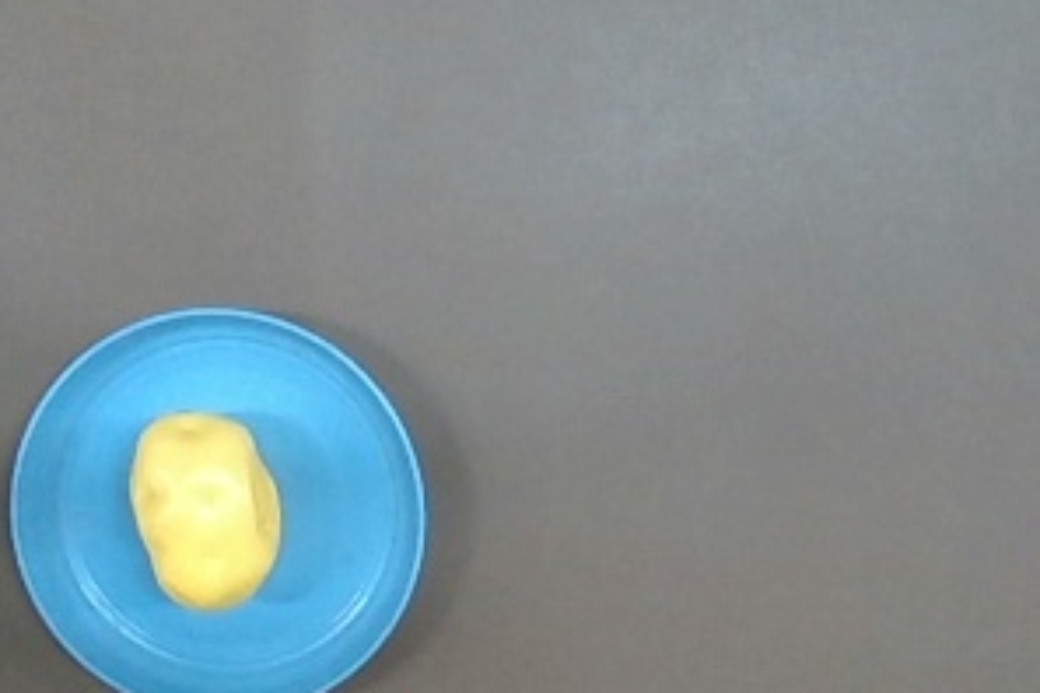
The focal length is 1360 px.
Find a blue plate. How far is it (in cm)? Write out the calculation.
Pixel: (281, 649)
Edge pixels: (12, 512), (425, 512)
Size in the image = 425 - 12 = 413 px
Real size: about 19.7 cm
Depth = focal length * real size / size in the image = 1360 * 19.7 / 413 = 64.9 cm
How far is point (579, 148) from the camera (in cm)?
63.6
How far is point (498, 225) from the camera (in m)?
0.641
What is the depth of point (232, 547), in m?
0.609
